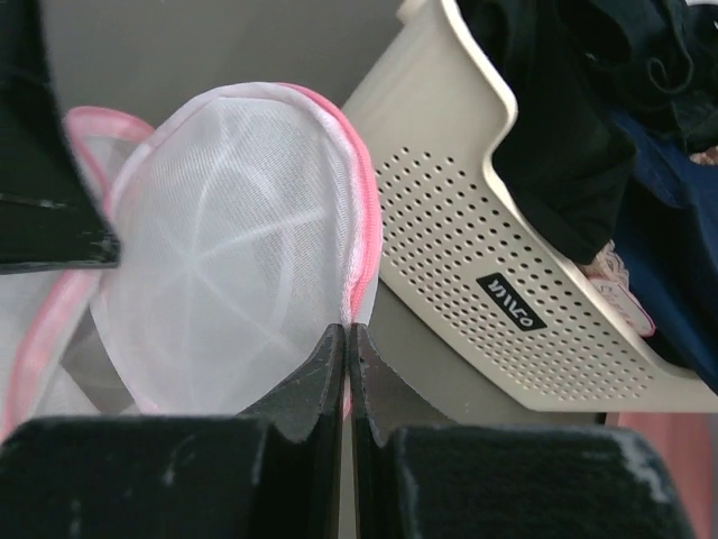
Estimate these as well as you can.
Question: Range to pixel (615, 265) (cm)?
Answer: 25

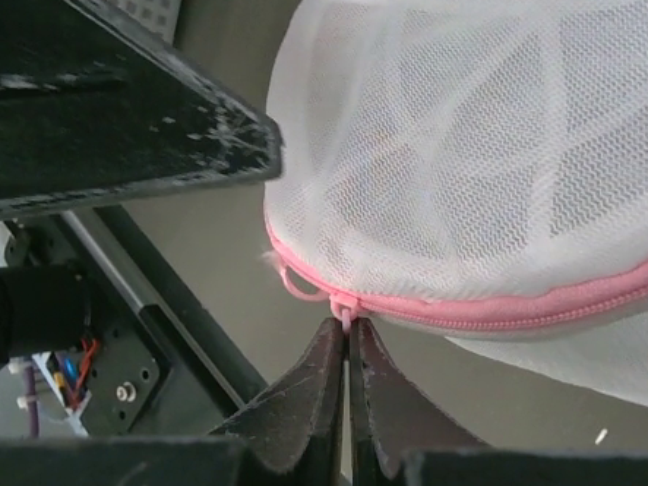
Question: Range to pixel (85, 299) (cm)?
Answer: 42

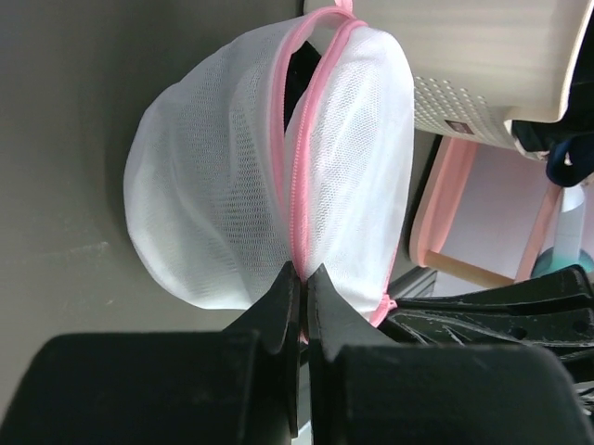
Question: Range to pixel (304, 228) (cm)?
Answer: 13

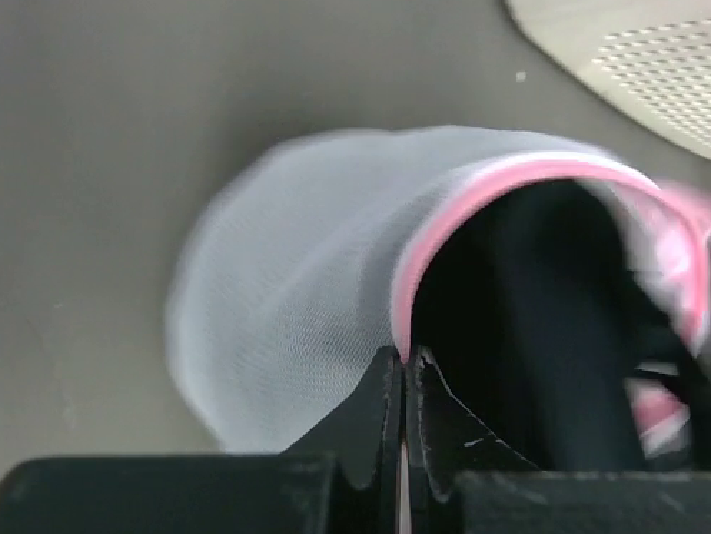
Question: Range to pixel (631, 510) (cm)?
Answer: 3

